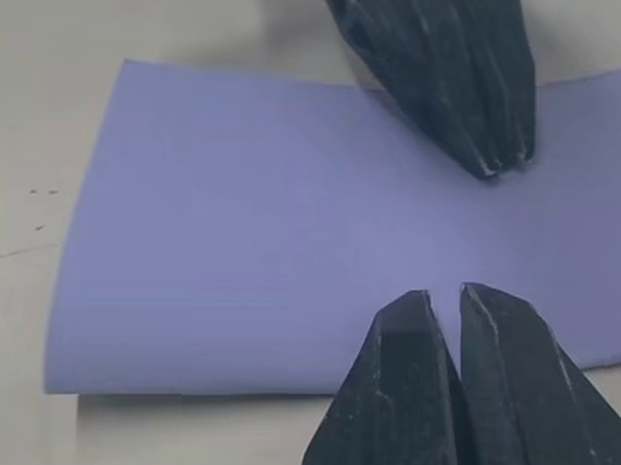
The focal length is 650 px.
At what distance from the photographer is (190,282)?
106 millimetres

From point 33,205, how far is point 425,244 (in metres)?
0.082

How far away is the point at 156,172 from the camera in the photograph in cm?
12.6

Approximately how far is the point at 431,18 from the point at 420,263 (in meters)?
0.045

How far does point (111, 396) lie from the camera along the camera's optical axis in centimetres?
10.5

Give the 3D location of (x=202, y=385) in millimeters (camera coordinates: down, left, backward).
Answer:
(23, 16, -98)

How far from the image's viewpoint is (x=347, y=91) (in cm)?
14.4

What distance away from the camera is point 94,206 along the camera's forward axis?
118 mm

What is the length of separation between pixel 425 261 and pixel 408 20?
0.045m

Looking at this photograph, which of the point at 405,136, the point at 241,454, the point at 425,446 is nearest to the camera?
the point at 425,446

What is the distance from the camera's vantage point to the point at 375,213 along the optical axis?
12.0 cm

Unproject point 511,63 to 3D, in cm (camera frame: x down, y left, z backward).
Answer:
(-3.2, -3.7, -11.7)

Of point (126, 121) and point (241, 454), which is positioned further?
point (126, 121)

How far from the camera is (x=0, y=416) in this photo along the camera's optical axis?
0.351ft

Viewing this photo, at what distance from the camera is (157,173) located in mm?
126

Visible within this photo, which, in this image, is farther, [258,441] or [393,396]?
[258,441]

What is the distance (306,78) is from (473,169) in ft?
0.178

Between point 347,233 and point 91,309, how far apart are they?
0.143 feet

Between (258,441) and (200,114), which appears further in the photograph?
(200,114)

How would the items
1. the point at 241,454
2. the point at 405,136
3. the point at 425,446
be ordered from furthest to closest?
the point at 405,136
the point at 241,454
the point at 425,446

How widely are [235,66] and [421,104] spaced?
60 mm

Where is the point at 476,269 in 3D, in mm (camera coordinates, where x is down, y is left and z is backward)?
(6, -28, -106)

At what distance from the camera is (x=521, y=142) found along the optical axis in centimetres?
11.7
